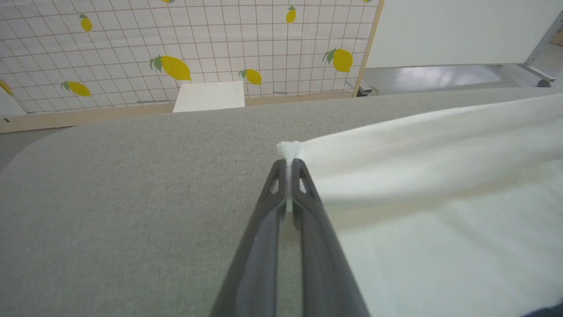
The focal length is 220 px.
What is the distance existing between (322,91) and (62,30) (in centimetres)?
87.3

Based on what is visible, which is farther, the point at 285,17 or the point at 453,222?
the point at 285,17

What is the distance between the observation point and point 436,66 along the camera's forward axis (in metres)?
1.130

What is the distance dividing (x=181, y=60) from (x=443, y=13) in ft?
3.631

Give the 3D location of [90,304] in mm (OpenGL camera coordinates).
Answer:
(-141, -115, -151)

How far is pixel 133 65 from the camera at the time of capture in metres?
0.707

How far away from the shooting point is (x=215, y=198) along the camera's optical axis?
0.213m

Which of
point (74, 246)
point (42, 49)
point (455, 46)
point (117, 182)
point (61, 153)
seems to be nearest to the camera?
point (74, 246)

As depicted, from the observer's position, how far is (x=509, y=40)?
41.74 inches

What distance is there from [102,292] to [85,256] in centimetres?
3.9

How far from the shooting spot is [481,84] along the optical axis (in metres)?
1.173

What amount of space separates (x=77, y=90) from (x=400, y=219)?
1.019 metres

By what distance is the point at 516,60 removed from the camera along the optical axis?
116.3cm

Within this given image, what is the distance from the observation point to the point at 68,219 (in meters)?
0.199

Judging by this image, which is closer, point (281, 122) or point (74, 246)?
point (74, 246)

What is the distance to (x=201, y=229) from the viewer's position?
0.626 feet

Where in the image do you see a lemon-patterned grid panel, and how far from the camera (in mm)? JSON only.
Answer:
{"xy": [198, 48], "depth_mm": 703}

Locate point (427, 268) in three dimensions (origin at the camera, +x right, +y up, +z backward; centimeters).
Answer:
(12.0, -9.5, -17.0)

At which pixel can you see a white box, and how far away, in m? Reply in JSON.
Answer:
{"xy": [210, 95], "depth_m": 0.744}
